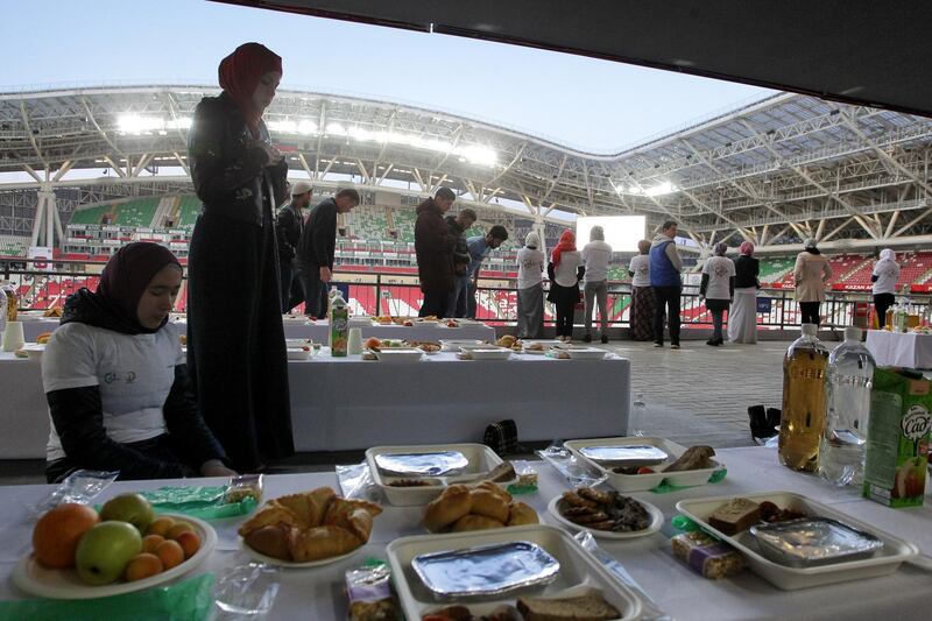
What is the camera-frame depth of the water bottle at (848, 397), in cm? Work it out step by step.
Edge pixels: (856, 327), (837, 484)
Actual size across the line of sight ≈ 31.9 cm
Size in pixels = √((856 - 837)² + (484 - 327)²) = 158 px
Focal length ≈ 560 px
Depth = focal length × actual size / size in pixels = 560 × 31.9 / 158 = 113.1 cm
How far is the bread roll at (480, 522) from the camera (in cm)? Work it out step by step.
Edge pixels: (451, 527), (503, 522)
Actual size across the line of sight ≈ 7.0 cm
Size in pixels = √((503 - 451)² + (527 - 522)²) = 52 px
Depth = focal length × actual size / size in pixels = 560 × 7.0 / 52 = 75.4 cm
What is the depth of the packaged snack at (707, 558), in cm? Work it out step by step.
Edge pixels: (671, 537), (736, 573)
Actual size across the line of sight ≈ 9.5 cm
Size in pixels = √((736 - 671)² + (573 - 537)²) = 74 px
Depth = focal length × actual size / size in pixels = 560 × 9.5 / 74 = 71.9 cm
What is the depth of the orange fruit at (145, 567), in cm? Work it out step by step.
Edge pixels: (124, 575), (163, 565)
Actual size across the line of sight ≈ 4.4 cm
Size in pixels = √((163 - 124)² + (575 - 565)²) = 40 px
Depth = focal length × actual size / size in pixels = 560 × 4.4 / 40 = 61.6 cm
